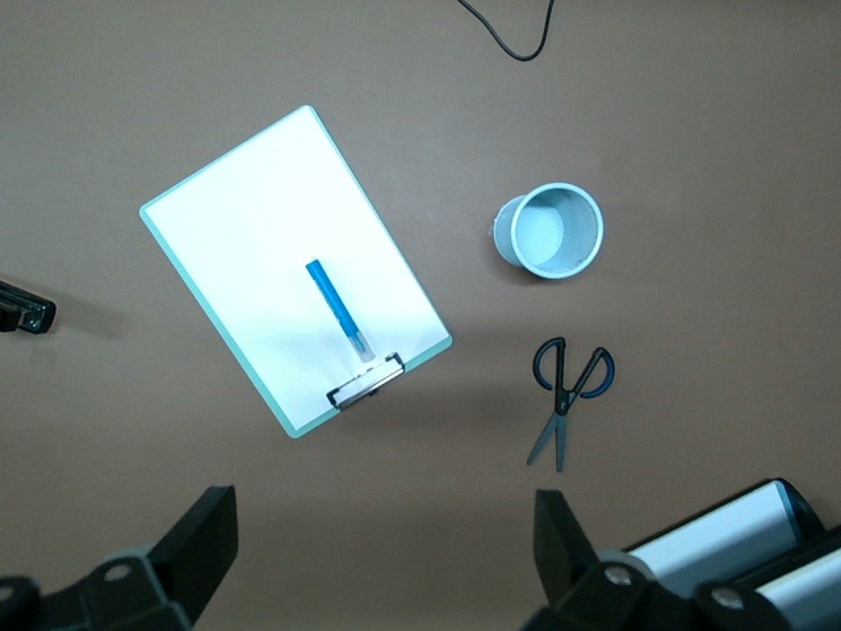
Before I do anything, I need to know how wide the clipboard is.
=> Roughly 22.1 cm.
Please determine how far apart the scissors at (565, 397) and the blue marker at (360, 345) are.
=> Roughly 25.0 cm.
